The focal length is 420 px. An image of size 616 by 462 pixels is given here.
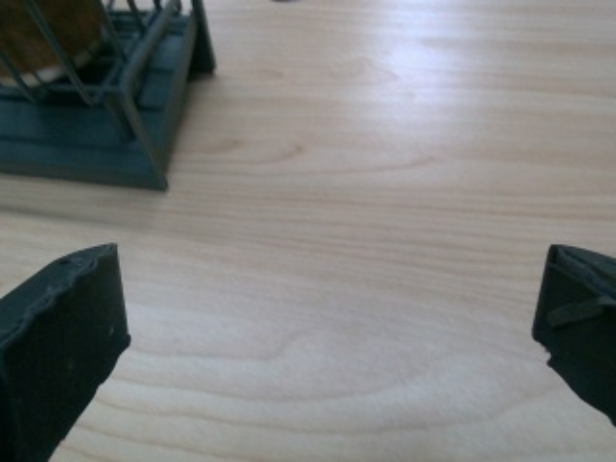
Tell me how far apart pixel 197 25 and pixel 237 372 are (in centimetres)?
18.6

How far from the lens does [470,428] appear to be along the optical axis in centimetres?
14.4

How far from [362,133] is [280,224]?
0.228ft

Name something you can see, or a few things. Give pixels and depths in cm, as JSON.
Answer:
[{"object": "rack", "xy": [126, 124], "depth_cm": 19.3}]

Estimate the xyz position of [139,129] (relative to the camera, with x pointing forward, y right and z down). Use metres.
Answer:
(0.185, -0.076, -0.045)

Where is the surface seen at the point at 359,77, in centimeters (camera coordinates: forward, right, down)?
(24.5, 3.0, -8.9)

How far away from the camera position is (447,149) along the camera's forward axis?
8.33 inches

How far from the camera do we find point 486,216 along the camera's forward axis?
0.19 metres

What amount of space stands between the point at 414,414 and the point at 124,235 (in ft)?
0.47

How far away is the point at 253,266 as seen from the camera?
181mm

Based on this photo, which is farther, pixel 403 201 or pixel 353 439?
pixel 403 201

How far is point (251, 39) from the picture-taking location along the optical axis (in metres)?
0.27

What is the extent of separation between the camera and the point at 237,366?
0.16 metres

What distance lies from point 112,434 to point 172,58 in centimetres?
17.4

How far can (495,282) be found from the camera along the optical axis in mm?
172

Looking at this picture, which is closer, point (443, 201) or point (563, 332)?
point (563, 332)

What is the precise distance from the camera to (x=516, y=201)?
193mm

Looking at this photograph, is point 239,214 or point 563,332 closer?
point 563,332
